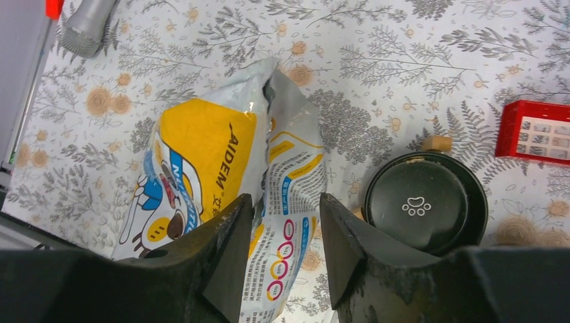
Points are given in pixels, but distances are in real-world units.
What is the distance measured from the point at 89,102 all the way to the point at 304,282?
0.43 metres

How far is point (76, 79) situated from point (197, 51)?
21.3cm

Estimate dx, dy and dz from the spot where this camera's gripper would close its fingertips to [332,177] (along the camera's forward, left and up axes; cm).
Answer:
(23.9, -6.0, 0.1)

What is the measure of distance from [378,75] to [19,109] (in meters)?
0.60

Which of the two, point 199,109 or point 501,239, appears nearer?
point 199,109

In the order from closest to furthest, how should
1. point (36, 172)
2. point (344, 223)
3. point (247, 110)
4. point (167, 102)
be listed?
point (344, 223) → point (247, 110) → point (167, 102) → point (36, 172)

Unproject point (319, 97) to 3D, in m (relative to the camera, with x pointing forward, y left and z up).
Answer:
(0.394, -0.043, 0.091)

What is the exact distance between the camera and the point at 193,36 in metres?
0.43

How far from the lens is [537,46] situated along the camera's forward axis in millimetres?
349

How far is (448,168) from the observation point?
1.108ft

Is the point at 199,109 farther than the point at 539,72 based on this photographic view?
No

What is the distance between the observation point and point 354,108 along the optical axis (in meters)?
0.39

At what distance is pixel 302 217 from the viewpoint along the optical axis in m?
0.28

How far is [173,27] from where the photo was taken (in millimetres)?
435

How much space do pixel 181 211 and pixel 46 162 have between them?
38.4 cm

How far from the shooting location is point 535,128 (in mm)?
344

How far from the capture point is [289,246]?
10.15 inches

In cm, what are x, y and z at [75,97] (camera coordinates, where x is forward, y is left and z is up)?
(46.3, 34.2, 10.8)

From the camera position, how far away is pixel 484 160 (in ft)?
1.17

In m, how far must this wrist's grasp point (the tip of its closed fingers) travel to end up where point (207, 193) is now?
0.06

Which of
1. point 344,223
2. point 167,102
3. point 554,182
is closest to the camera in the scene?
point 344,223

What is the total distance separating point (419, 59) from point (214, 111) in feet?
1.02

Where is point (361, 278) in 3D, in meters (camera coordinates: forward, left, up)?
(0.065, -0.016, -0.025)

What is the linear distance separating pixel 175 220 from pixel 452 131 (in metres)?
0.34

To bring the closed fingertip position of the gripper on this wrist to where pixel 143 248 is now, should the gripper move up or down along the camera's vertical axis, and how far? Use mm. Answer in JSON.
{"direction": "down", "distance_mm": 52}

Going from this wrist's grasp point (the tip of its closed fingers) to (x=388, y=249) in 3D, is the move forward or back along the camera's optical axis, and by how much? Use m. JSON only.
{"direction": "back", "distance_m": 0.071}

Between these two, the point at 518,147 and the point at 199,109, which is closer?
the point at 199,109
